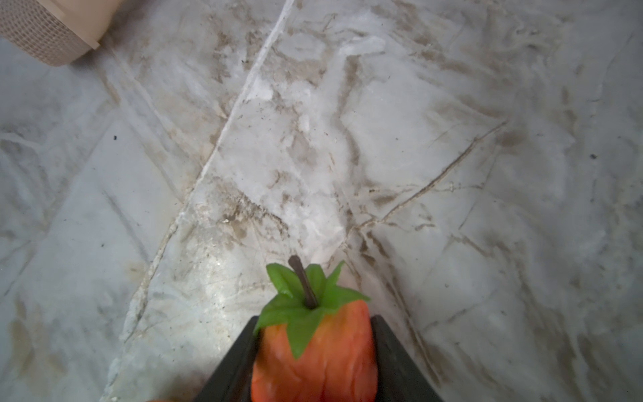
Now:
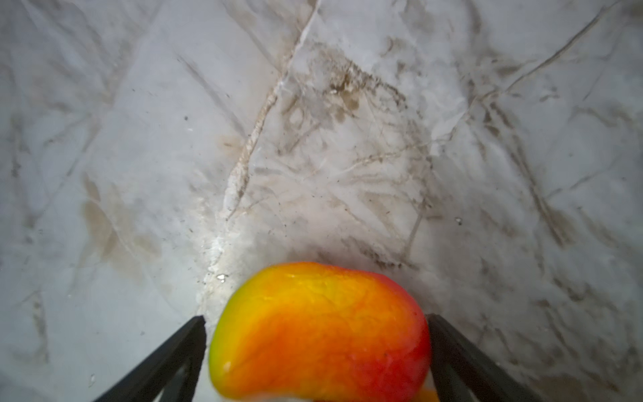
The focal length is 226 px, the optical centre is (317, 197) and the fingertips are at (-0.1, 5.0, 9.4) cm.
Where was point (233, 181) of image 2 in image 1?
[134, 305]
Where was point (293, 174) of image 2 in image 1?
[185, 299]
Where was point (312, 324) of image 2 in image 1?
out of view
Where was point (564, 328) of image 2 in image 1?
out of view
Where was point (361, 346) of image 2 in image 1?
out of view
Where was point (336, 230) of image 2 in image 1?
[218, 357]
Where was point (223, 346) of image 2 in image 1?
out of view
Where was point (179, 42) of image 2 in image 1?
[105, 178]
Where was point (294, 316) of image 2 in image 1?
out of view
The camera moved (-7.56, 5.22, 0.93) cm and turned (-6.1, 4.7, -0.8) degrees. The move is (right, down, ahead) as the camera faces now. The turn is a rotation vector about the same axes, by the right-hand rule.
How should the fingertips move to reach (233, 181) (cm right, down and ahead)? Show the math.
In image 1: (134, 305)
Lens distortion: small
With the camera's turn undone = (134, 305) rotated by (6.1, -4.7, 0.8) degrees = (109, 281)
Shift in x = 109 − 233 = -124 px
Pixels from centre = 109 − 317 = -208 px
Depth = (focal length × move right − pixels from centre × move ahead) / shift = (226 × (-7.56) − (-208) × 0.93) / (-124) = (-1708.56 − (-193.44)) / (-124) = -1515.12 / (-124) = 12.2 cm
Right of the camera = (x − centre x) × depth / focal length = (233 − 317) × 12.2 / 226 = -4.5 cm
Down from the camera = (y − centre y) × depth / focal length = (181 − 197) × 12.2 / 226 = -0.9 cm
Offset = (right, down, depth) − fingertips = (-4.5, -0.9, 12.2) − (-0.1, 5.0, 9.4) = (-4.4, -5.9, 2.8) cm
Is that point where the fingertips would close? no
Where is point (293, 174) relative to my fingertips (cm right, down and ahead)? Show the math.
In image 1: (185, 299)
Lens distortion: small
With the camera's turn undone = (185, 299) rotated by (6.1, -4.7, 0.8) degrees = (164, 274)
Shift in x = 164 − 293 = -129 px
Pixels from centre = 164 − 317 = -153 px
Depth = (focal length × move right − pixels from centre × move ahead) / shift = (226 × (-7.56) − (-153) × 0.93) / (-129) = (-1708.56 − (-142.29)) / (-129) = -1566.27 / (-129) = 12.1 cm
Right of the camera = (x − centre x) × depth / focal length = (293 − 317) × 12.1 / 226 = -1.3 cm
Down from the camera = (y − centre y) × depth / focal length = (174 − 197) × 12.1 / 226 = -1.2 cm
Offset = (right, down, depth) − fingertips = (-1.3, -1.2, 12.1) − (-0.1, 5.0, 9.4) = (-1.2, -6.2, 2.7) cm
Is that point where the fingertips would close? no
